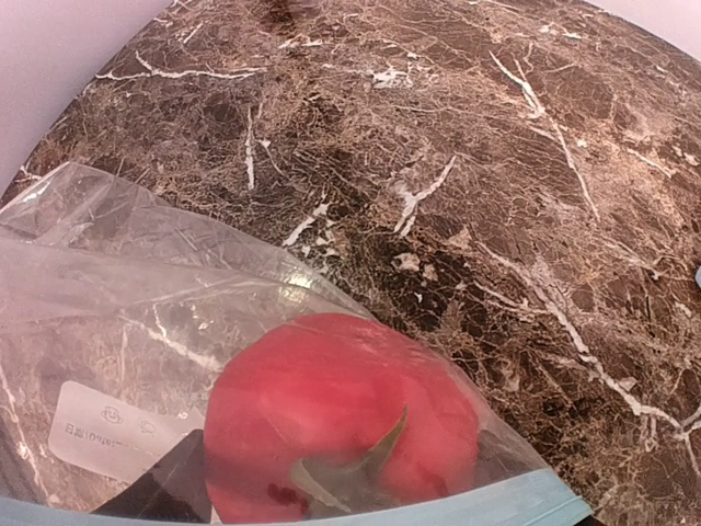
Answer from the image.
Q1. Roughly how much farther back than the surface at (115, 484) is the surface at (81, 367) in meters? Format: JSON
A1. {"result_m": 0.037}

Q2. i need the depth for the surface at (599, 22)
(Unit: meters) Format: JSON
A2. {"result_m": 0.265}

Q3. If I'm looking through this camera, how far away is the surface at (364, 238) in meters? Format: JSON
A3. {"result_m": 0.231}

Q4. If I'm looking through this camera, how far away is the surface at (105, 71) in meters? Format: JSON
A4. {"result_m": 0.390}

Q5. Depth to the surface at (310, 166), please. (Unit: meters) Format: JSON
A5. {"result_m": 0.258}

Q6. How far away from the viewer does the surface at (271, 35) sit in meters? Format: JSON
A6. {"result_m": 0.330}

